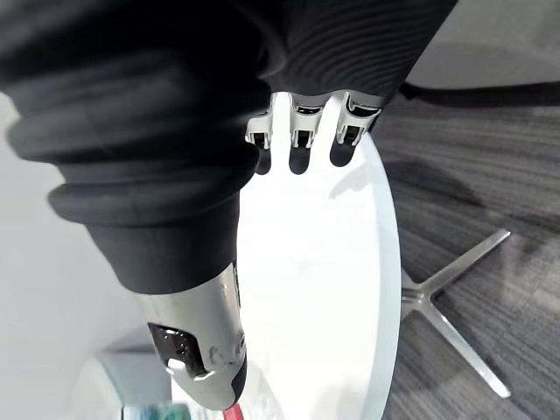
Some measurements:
Relative to the camera, point column 418, row 206 is deeper than point column 460, row 323 by 16.3 cm.
From the camera, point column 479, row 170 is more distant than point column 126, row 137 by 64.0 cm.
Point column 93, row 355 has a depth from the camera of 86.3 cm.
In the real scene, point column 458, row 241 and point column 126, row 137 are separated by 81.9 cm, point to point.
